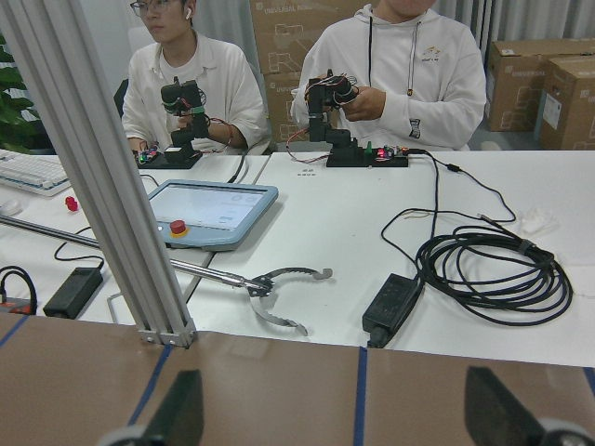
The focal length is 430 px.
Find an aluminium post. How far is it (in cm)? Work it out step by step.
Pixel: (103, 186)
Opposite edges: (70, 182), (133, 159)
Size in the image = sqrt((133 - 70)^2 + (182 - 159)^2) = 67 px
Real size ≈ 6.8 cm
Depth = focal length * real size / size in the image = 430 * 6.8 / 67 = 43.6 cm
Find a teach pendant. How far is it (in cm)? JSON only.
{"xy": [209, 209], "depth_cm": 88.3}
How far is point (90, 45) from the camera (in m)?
0.359
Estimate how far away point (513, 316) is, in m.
0.617
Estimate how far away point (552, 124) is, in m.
2.351
